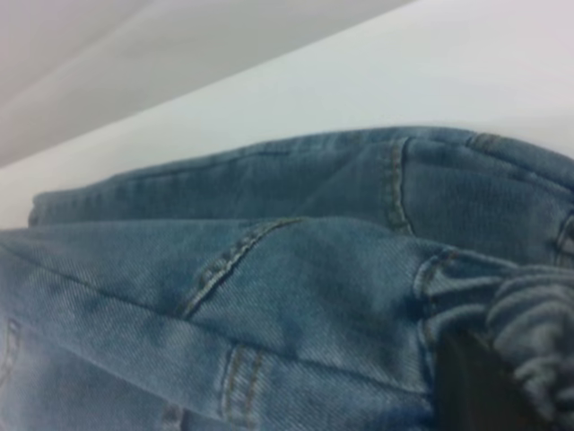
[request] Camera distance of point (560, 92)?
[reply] About 10.5 inches
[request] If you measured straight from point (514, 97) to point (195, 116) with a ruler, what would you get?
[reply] About 10.4 inches
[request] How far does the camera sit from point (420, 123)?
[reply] About 12.4 inches
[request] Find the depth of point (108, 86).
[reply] About 20.9 inches
